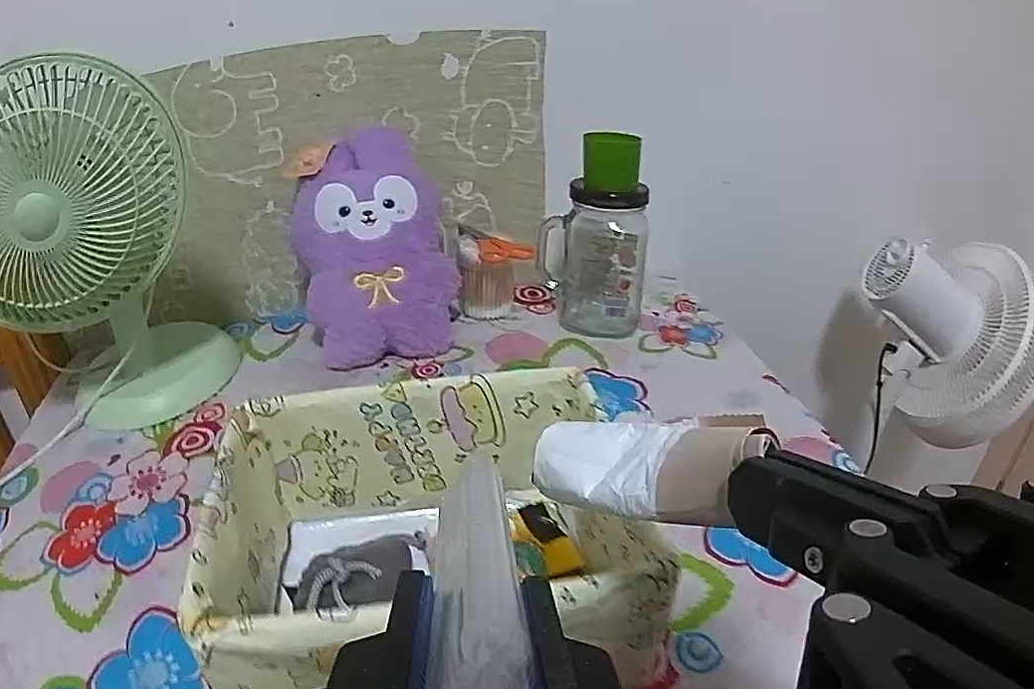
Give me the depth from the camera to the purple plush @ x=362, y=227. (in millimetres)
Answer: 502 millimetres
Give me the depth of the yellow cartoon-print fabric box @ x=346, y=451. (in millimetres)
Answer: 341 millimetres
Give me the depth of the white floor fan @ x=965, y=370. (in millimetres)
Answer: 560 millimetres
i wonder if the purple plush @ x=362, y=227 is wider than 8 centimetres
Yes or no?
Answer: Yes
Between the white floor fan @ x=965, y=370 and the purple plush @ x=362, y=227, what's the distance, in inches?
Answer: 27.9 inches
